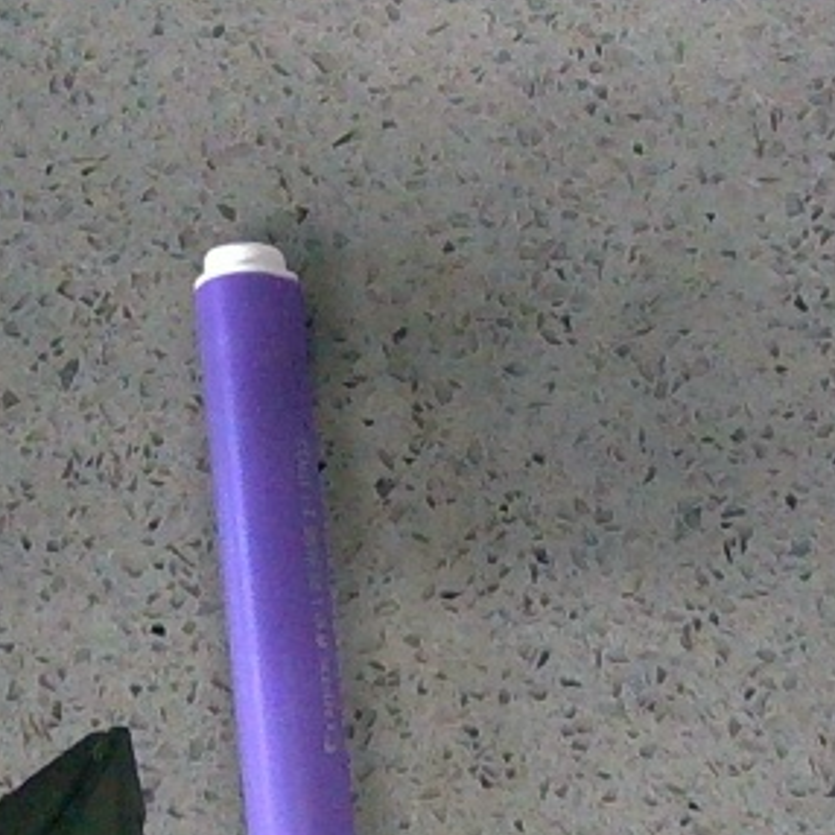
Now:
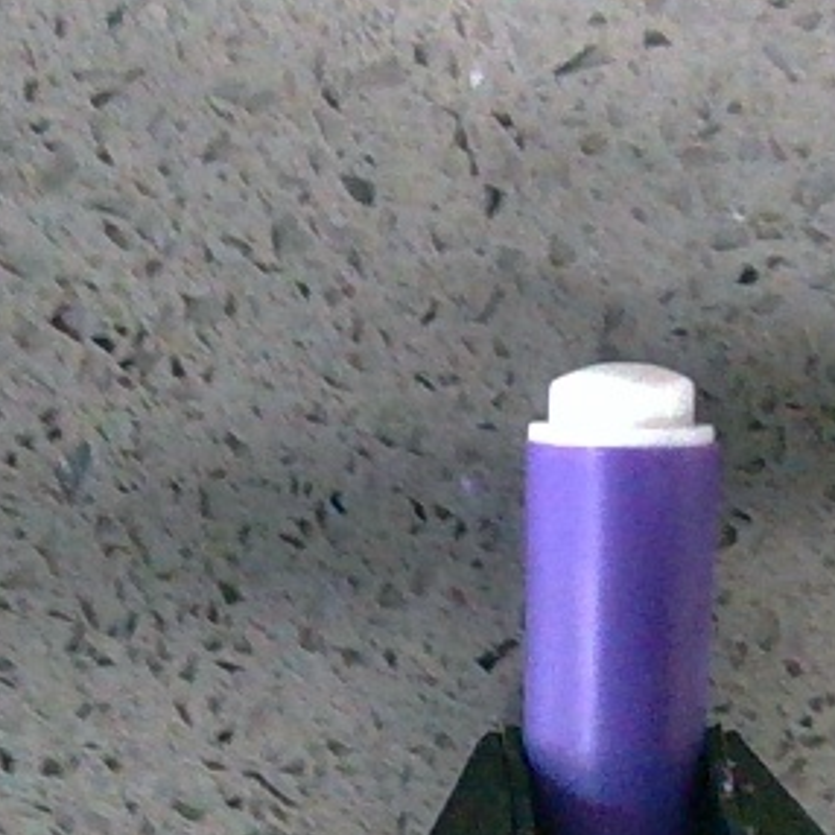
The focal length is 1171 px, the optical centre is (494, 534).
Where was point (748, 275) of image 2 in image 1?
[450, 245]
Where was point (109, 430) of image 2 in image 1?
[90, 349]
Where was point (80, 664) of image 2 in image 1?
[71, 484]
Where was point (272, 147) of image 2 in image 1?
[181, 191]
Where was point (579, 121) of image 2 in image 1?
[350, 168]
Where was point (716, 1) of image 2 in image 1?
[423, 101]
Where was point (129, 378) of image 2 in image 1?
[102, 319]
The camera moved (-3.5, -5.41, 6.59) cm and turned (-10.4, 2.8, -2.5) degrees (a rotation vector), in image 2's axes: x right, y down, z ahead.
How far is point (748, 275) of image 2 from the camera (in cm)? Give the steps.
In image 1: (450, 245)
Lens distortion: small
Without the rotation = (450, 245) rotated by (10.4, -2.8, 2.5) degrees = (406, 2)
Parallax in x = 406 - 748 = -342 px
Pixels from centre = 406 - 494 = -88 px
Depth = (focal length * move right - pixels from centre * move ahead) / parallax = (1171 * (-3.5) - (-88) * 6.59) / (-342) = (-4098.5 - (-579.92)) / (-342) = -3518.58 / (-342) = 10.3 cm
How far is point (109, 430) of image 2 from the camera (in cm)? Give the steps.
In image 1: (90, 349)
Lens distortion: small
Without the rotation = (90, 349) rotated by (10.4, -2.8, 2.5) degrees = (17, 96)
Parallax in y = 96 - 430 = -334 px
Pixels from centre = 96 - 534 = -438 px
Depth = (focal length * move down - pixels from centre * move ahead) / parallax = (1171 * (-5.41) - (-438) * 6.59) / (-334) = (-6335.11 - (-2886.42)) / (-334) = -3448.69 / (-334) = 10.3 cm
